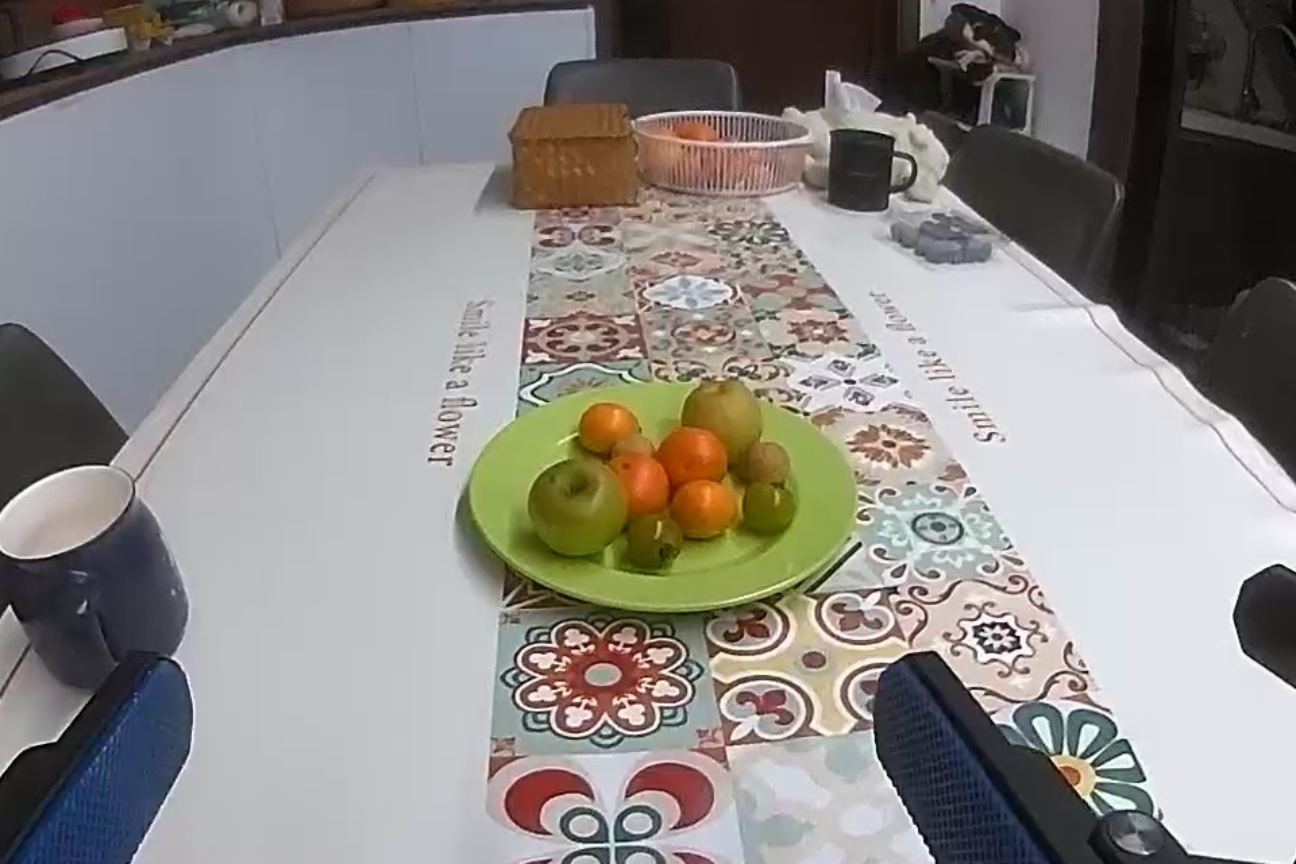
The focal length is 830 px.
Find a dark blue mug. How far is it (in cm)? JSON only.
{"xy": [87, 567], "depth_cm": 33.1}
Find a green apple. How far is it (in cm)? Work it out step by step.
Pixel: (575, 506)
Edges: (549, 468), (607, 545)
Size in pixels = sqrt((607 - 549)^2 + (545 - 468)^2) = 96 px
Real size: about 4.7 cm
Depth = focal length * real size / size in pixels = 830 * 4.7 / 96 = 40.6 cm
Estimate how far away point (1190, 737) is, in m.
0.278
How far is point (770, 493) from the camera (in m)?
0.430
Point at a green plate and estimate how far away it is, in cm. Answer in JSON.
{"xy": [740, 567], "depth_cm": 40.3}
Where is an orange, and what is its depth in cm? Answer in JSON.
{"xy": [687, 451], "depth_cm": 45.2}
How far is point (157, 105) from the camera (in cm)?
146.6
